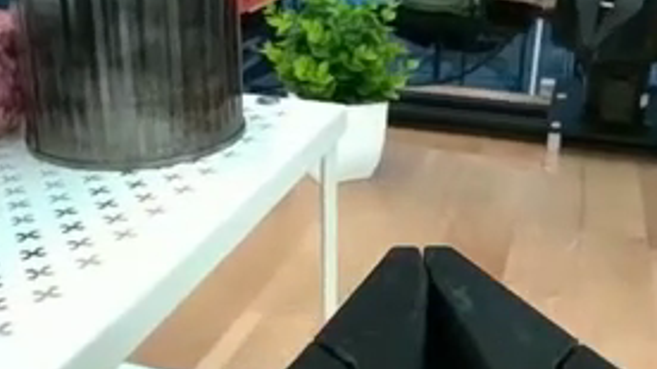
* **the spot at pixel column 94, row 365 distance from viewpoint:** 16.4 cm
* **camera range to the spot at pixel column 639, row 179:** 67.1 cm
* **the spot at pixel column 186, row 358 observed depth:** 42.6 cm
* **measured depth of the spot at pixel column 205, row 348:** 43.3 cm
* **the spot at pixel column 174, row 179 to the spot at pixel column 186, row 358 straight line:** 20.5 cm
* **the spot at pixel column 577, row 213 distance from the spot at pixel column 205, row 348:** 32.2 cm
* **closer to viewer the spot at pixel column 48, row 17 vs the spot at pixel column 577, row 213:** the spot at pixel column 48, row 17
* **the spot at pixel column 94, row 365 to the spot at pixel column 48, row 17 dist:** 12.1 cm
